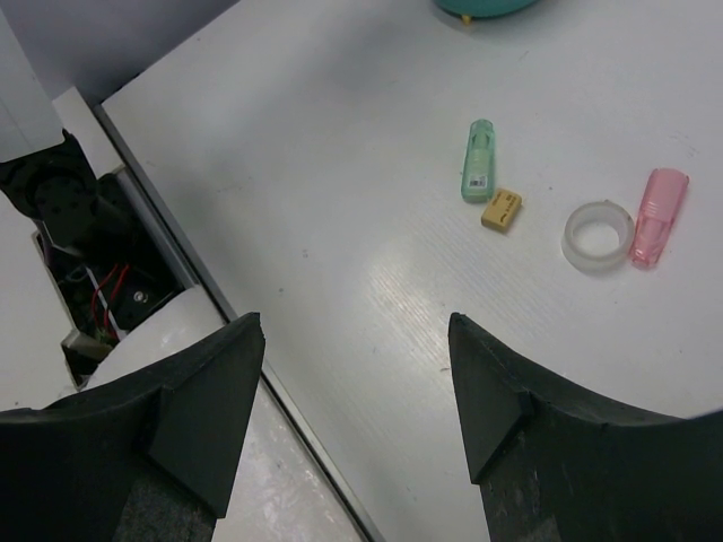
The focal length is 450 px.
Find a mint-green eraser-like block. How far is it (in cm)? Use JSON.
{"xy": [479, 160], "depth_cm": 39.0}
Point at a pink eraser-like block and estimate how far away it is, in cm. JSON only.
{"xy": [656, 201], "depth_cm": 33.9}
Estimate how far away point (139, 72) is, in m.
0.63
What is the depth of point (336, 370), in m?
0.36
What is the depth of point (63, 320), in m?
0.44
